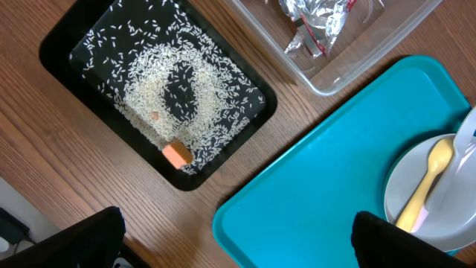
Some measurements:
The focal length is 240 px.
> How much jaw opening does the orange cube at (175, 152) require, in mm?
36
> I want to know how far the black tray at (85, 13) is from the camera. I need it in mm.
307
